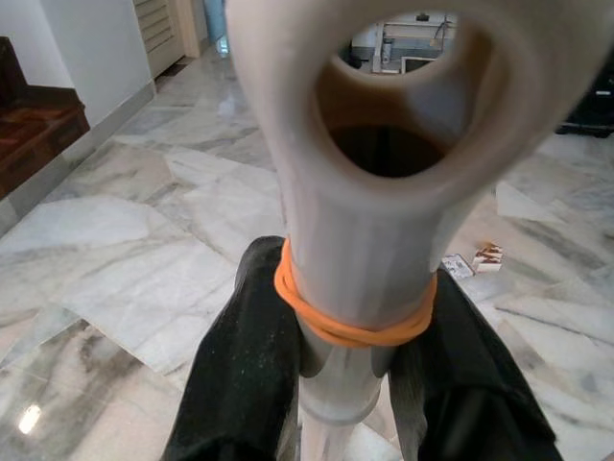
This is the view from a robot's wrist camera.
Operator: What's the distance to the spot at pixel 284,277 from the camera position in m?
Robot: 0.067 meters
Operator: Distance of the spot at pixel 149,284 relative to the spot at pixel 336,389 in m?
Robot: 1.088 meters
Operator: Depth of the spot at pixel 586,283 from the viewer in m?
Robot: 1.076 meters
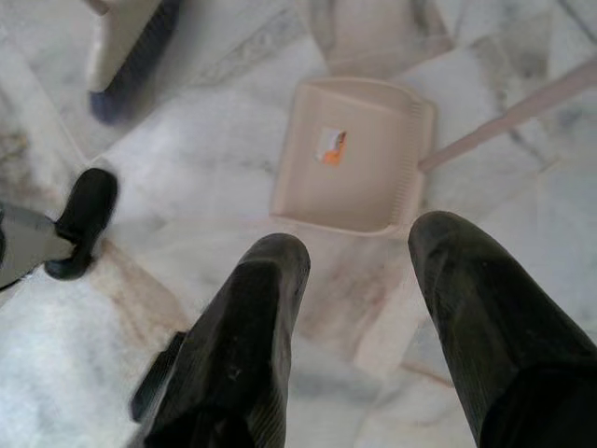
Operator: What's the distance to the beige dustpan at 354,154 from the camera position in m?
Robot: 0.672 meters
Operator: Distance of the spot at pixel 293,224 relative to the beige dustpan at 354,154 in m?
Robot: 0.166 meters
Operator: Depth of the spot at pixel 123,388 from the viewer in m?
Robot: 0.653 meters
